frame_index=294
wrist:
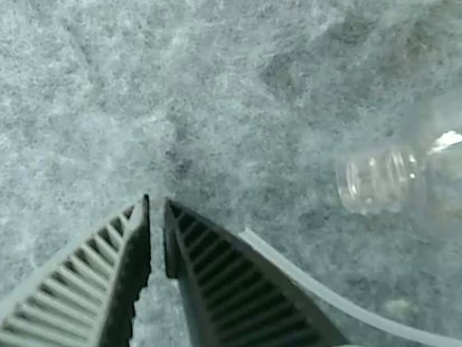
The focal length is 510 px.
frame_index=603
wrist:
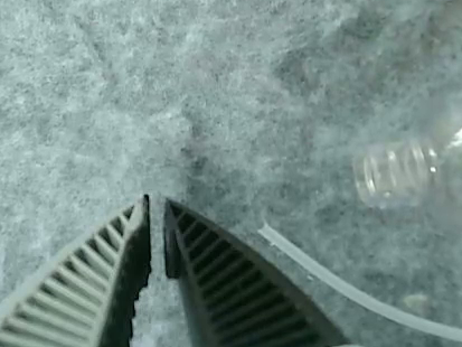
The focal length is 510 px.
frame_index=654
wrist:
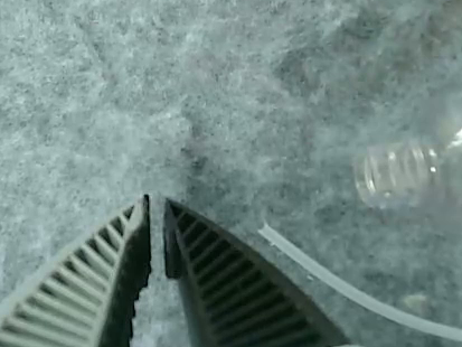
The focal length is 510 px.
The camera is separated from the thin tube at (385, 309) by 0.17 meters.
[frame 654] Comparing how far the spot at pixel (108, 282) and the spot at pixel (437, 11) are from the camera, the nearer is the spot at pixel (108, 282).
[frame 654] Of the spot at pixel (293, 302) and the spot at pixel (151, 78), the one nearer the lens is the spot at pixel (293, 302).
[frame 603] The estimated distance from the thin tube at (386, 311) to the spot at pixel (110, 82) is 0.12 meters.
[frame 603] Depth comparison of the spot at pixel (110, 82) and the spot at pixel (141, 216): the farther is the spot at pixel (110, 82).
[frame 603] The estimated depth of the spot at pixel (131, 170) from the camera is 0.17 meters.
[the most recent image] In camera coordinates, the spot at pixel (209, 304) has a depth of 0.10 meters.
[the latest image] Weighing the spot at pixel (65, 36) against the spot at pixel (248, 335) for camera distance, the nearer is the spot at pixel (248, 335).
